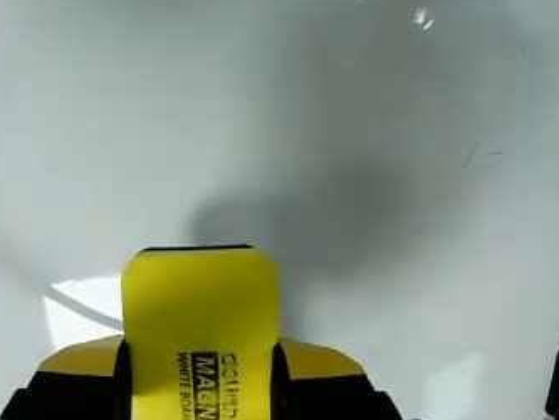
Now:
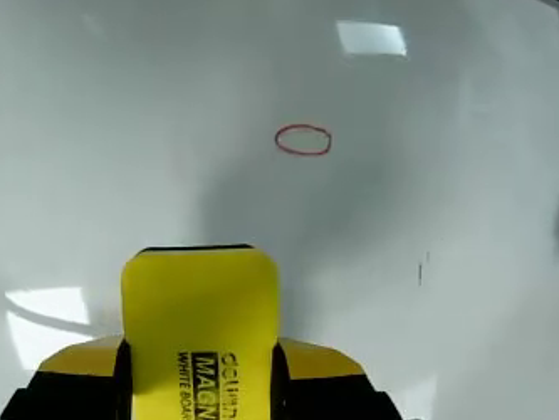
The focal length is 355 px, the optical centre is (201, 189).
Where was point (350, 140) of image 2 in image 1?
out of view
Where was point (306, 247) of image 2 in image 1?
[448, 13]
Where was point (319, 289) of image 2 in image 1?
[467, 45]
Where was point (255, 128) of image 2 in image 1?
out of view
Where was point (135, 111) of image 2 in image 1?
out of view
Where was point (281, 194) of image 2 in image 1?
out of view
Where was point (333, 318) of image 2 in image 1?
[482, 72]
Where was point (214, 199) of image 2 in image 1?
out of view
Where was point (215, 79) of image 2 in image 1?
out of view
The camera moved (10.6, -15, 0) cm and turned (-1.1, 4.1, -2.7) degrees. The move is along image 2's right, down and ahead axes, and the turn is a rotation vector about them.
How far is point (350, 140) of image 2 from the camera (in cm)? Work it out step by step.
Match in image 1: out of view, so can't triangulate
Estimated depth ≈ 19.3 cm
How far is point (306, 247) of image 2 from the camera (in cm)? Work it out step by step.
Match in image 1: (448, 13)
Lens distortion: too large to triangulate
Estimated depth ≈ 18.9 cm
